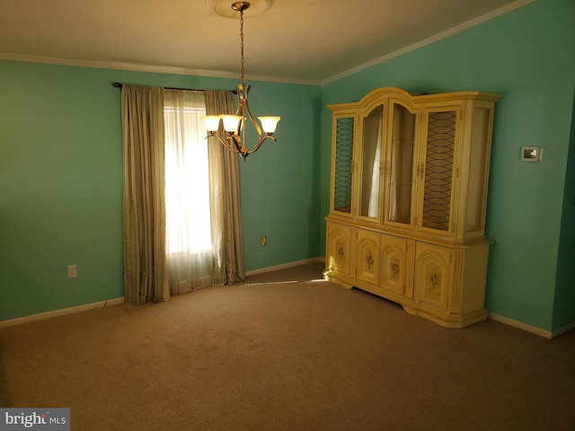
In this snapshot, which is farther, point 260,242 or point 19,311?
point 260,242

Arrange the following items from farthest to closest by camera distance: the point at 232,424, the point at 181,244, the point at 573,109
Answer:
the point at 181,244
the point at 573,109
the point at 232,424

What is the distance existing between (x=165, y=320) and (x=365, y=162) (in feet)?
8.07

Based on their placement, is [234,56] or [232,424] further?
[234,56]

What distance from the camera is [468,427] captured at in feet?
6.76

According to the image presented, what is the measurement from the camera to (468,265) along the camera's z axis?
3.15 metres

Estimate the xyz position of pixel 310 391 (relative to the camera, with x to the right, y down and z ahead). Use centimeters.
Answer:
(14, 110, 240)

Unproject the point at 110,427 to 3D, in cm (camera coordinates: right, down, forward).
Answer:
(-97, 116, 212)

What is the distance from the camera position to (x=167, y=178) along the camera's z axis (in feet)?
13.3

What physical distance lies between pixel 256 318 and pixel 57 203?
83.4 inches

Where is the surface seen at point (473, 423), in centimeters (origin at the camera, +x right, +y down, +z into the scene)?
(100, 113, 209)

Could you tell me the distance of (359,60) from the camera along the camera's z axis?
4062mm

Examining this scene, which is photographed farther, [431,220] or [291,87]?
[291,87]

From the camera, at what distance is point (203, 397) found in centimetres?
237

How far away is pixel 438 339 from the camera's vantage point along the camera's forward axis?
9.90ft

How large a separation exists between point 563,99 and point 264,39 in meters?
2.29

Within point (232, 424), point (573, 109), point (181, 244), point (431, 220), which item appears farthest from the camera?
point (181, 244)

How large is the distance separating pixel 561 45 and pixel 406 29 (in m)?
1.09

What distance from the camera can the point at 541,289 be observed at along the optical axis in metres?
2.99

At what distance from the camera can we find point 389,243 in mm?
3682

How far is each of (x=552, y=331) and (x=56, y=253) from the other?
4283 millimetres

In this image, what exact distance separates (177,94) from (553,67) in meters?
3.30

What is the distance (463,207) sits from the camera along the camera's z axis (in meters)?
3.11
